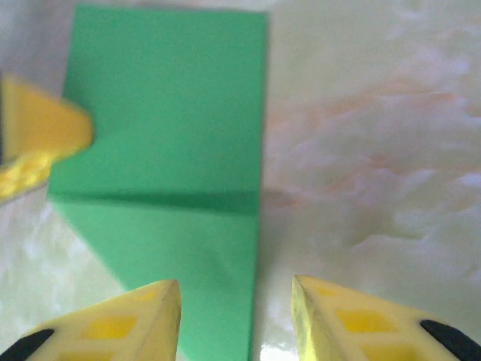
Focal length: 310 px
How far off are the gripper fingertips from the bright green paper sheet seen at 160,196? ~2.6 in
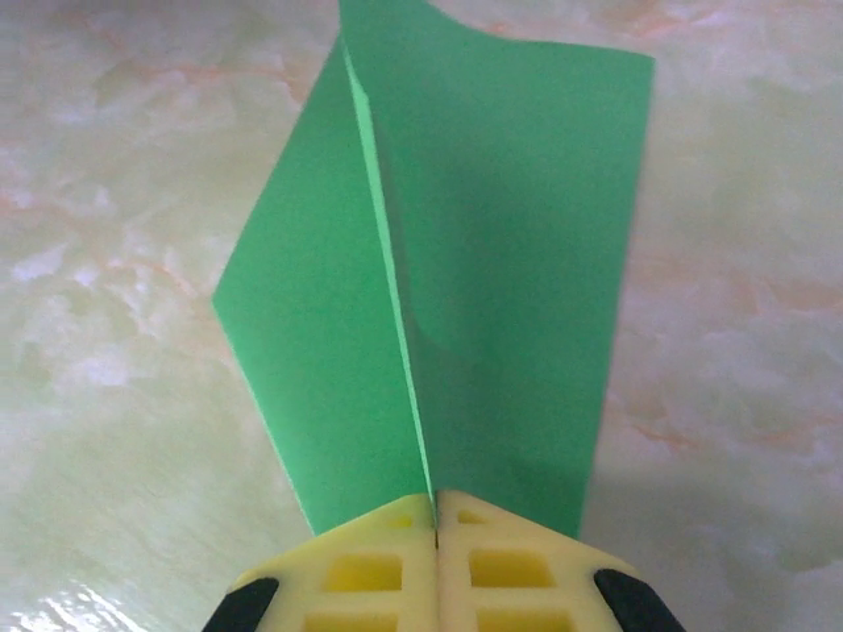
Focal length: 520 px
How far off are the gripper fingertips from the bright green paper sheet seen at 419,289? ~2.2 in
